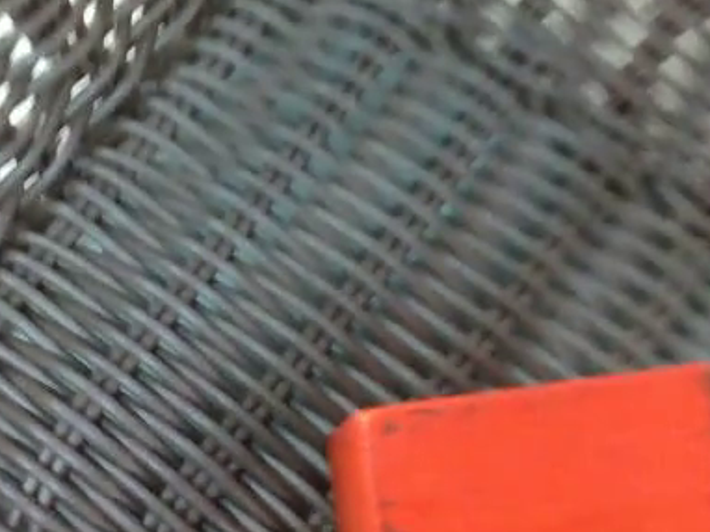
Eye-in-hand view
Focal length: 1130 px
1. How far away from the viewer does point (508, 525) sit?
15.3 cm
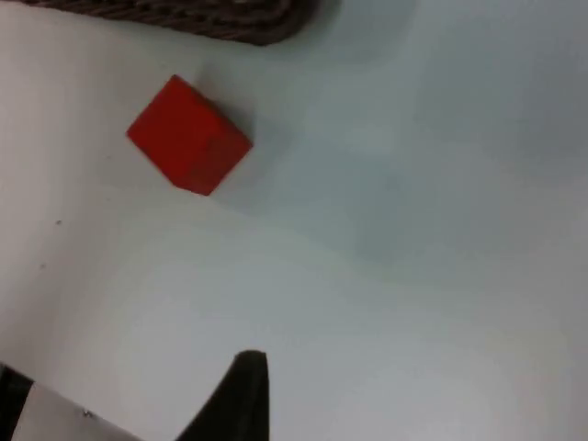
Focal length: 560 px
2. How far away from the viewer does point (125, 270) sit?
39.6 cm
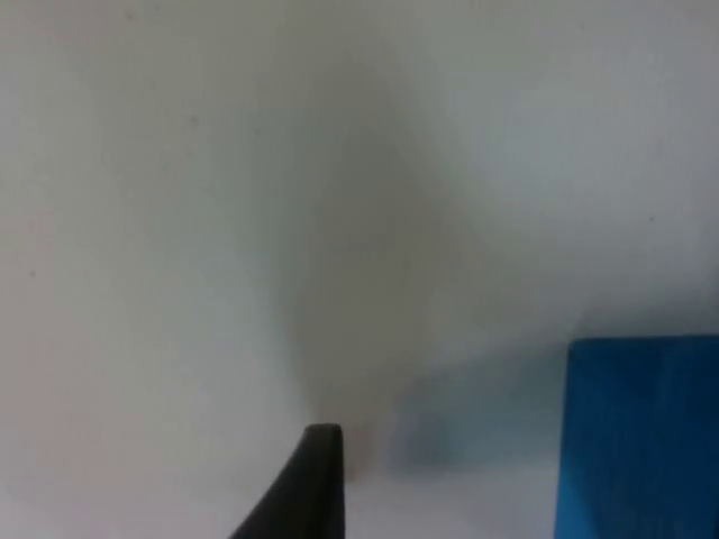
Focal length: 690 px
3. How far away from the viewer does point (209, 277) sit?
11.8 cm
